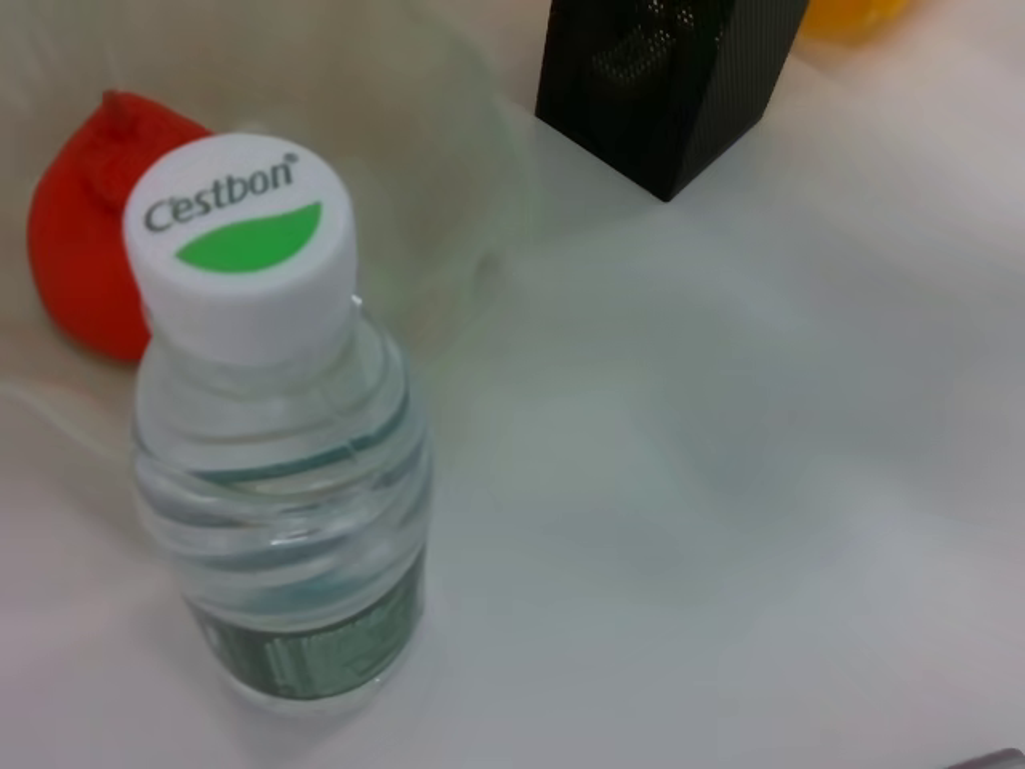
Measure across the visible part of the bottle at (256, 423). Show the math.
Physical size ≈ 5.6 cm
Opposite edges: (135, 428), (425, 418)
Size in the image = √((425 - 135)² + (428 - 418)²) = 290 px
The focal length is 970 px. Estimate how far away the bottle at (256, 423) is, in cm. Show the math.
Depth = focal length · physical size / size in the image = 970 · 5.6 / 290 = 18.7 cm
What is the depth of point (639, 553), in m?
0.310
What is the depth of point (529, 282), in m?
0.364
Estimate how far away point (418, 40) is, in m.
0.353
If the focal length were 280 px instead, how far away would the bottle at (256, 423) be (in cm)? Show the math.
Depth = focal length · physical size / size in the image = 280 · 5.6 / 290 = 5.4 cm
